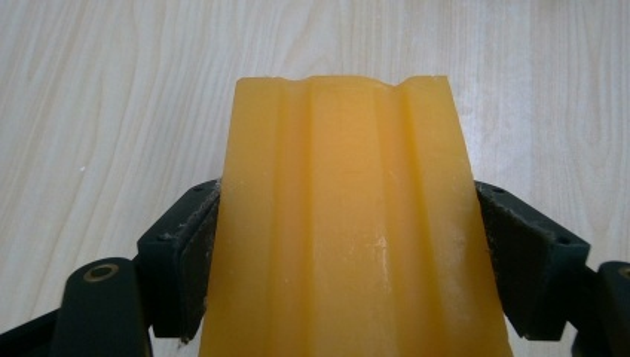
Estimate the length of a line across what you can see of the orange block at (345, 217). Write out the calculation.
True size ≈ 6.6 cm
Edges: (220, 217), (480, 217)
Size in pixels = 480 - 220 = 260 px
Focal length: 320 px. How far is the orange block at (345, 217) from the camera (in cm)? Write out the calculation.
Depth = focal length × true size / size in pixels = 320 × 6.6 / 260 = 8.1 cm
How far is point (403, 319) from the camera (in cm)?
7.3
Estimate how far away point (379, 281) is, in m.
0.075
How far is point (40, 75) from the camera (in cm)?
21.1
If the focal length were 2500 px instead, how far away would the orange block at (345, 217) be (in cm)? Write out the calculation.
Depth = focal length × true size / size in pixels = 2500 × 6.6 / 260 = 63.5 cm
